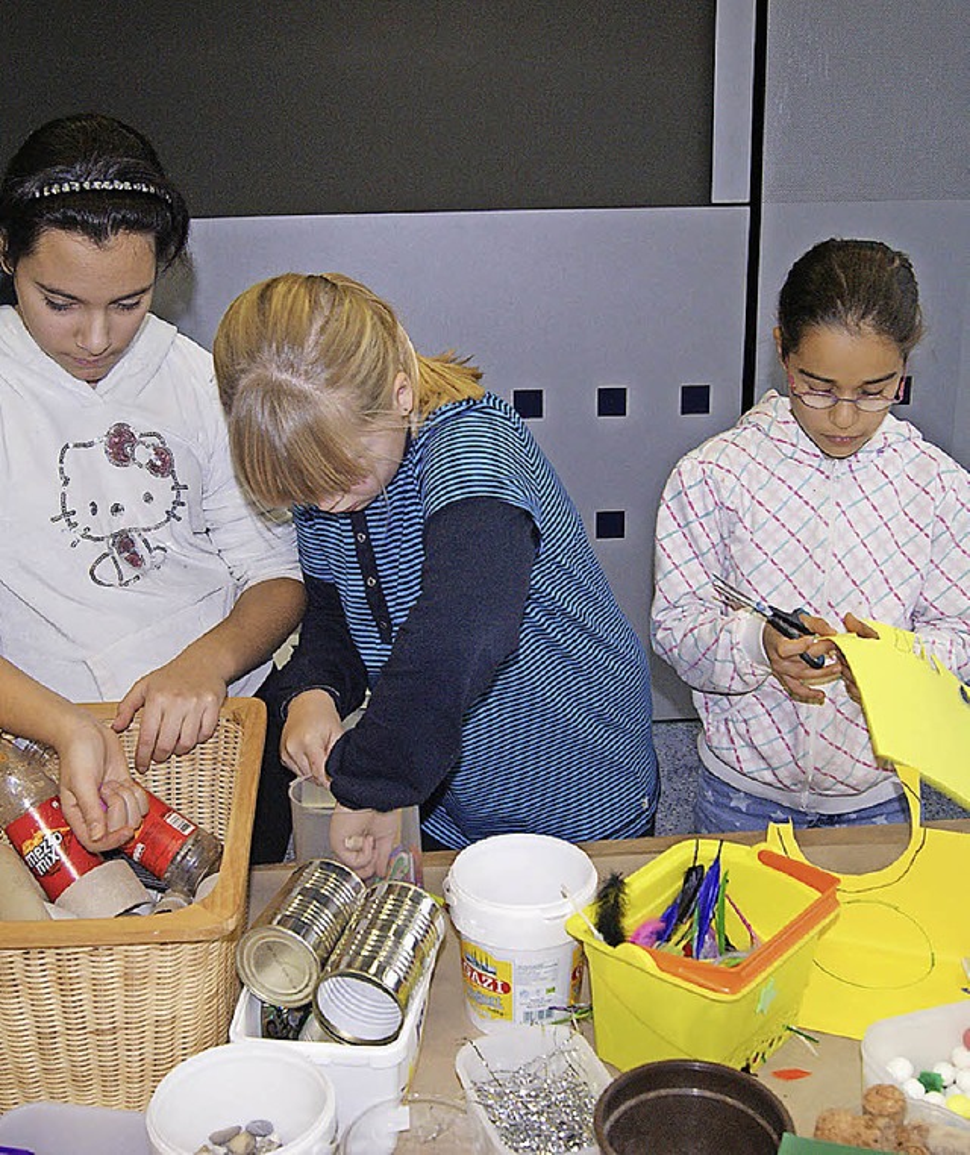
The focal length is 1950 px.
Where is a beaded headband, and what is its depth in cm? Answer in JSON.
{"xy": [100, 188], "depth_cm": 204.2}
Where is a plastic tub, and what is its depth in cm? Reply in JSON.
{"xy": [710, 990], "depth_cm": 160.0}
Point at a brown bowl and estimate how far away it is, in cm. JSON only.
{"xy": [688, 1111], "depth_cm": 155.9}
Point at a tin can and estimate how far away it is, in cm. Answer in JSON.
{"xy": [379, 964], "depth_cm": 163.4}
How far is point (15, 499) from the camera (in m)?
2.185
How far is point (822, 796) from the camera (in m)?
2.359
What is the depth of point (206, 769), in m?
2.039
